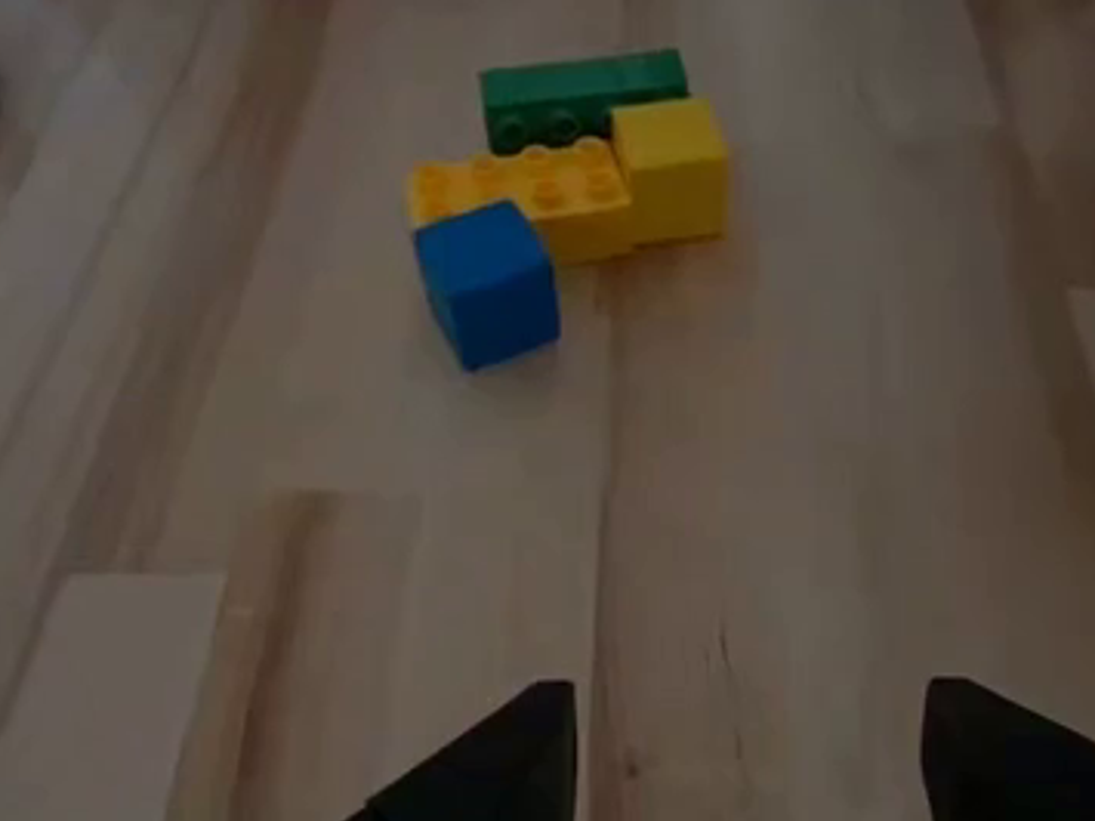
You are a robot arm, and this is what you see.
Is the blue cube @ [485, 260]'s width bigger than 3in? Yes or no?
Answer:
No
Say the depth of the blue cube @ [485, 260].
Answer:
26.7cm
